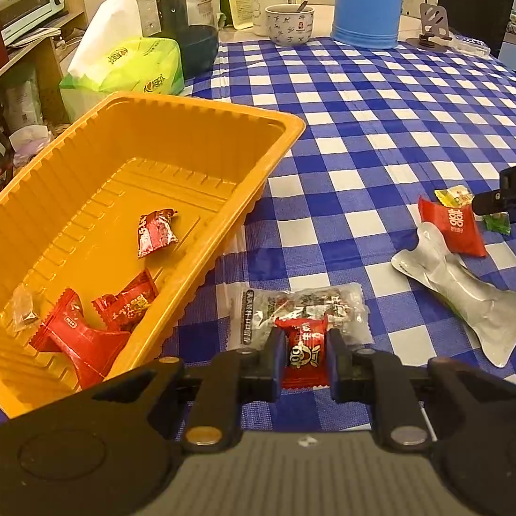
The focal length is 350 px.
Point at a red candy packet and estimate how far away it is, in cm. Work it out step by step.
Pixel: (306, 335)
Edges: (301, 317), (305, 387)
Size in pixels = √((305 - 301)² + (387 - 317)²) = 70 px
True size ≈ 3.0 cm
Depth = focal length · true size / size in pixels = 350 · 3.0 / 70 = 15.0 cm
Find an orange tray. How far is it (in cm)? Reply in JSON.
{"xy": [62, 226], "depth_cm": 26.2}
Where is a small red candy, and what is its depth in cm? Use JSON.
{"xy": [122, 310], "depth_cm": 20.4}
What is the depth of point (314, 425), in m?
0.184
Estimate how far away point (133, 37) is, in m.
0.340
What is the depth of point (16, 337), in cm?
19.4
